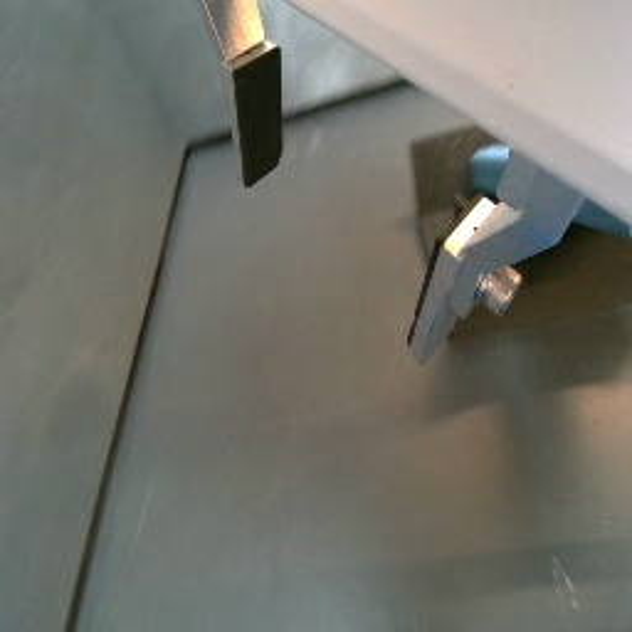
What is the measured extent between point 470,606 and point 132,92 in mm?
412

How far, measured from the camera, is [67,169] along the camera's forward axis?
29.4cm

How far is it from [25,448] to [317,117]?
0.312 m

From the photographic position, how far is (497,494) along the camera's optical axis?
0.182 m

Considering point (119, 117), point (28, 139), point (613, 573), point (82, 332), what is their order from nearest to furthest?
point (613, 573)
point (82, 332)
point (28, 139)
point (119, 117)

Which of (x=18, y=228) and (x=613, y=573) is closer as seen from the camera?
(x=613, y=573)

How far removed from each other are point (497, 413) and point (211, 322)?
0.189m

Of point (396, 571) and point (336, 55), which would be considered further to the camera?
point (336, 55)

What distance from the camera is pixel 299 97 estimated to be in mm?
376

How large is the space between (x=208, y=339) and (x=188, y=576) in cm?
11.6

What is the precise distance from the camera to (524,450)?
18.9cm

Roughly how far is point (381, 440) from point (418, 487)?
0.086 feet

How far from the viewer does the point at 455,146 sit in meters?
0.263

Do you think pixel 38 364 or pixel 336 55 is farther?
pixel 336 55

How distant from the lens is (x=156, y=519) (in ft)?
0.701

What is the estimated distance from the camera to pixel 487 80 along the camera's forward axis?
0.212ft

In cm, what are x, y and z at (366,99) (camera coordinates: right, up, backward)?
(5.7, 16.1, -37.8)

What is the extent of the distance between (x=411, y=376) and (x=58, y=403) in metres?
0.207

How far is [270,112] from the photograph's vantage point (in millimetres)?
158

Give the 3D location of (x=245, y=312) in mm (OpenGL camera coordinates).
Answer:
(-45, 3, -276)

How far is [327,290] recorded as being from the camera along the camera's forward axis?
0.269 meters

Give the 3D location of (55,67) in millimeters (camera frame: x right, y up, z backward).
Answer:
(-215, 160, -325)

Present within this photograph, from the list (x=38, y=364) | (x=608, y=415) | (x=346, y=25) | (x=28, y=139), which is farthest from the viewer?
(x=28, y=139)
